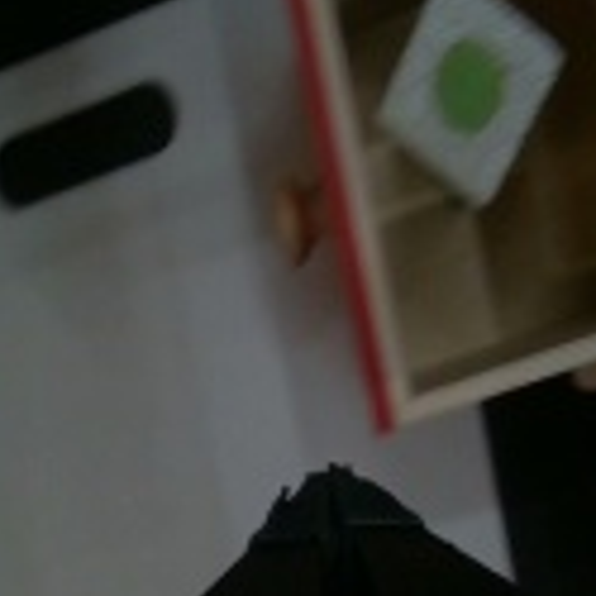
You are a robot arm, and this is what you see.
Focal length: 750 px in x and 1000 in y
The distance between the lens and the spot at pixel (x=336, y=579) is 11.9 cm.
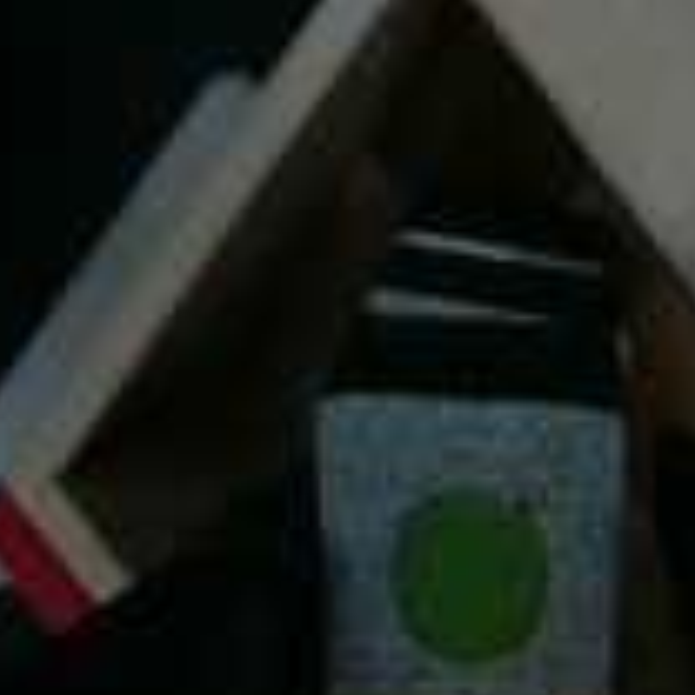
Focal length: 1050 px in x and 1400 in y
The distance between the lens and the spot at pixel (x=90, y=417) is 15.3 cm.
